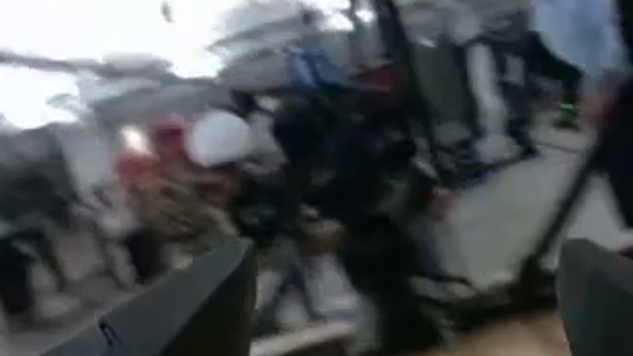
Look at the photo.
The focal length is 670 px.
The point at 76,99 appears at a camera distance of 4457 mm.
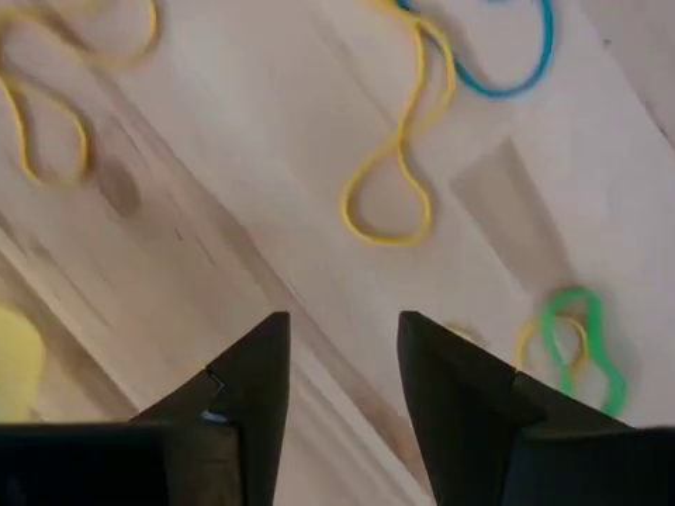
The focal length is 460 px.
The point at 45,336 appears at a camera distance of 210 mm.
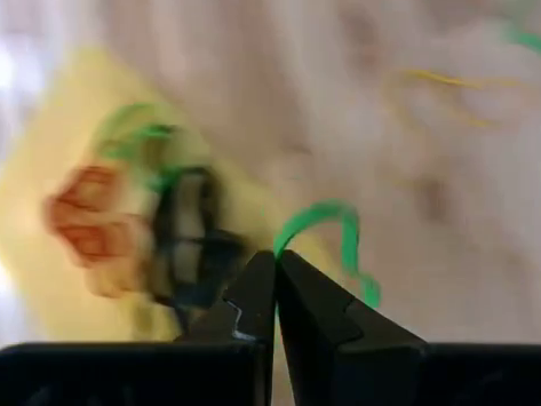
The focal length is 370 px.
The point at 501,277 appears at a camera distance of 233 mm.
